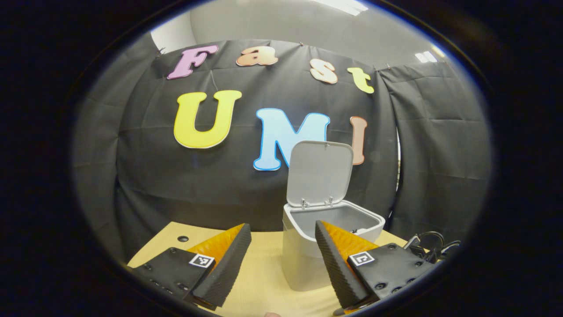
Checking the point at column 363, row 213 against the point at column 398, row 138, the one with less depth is the point at column 363, row 213.
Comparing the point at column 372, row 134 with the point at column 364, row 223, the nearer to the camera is the point at column 364, row 223.
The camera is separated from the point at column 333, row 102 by 75 cm.
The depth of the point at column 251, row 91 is 64 cm.
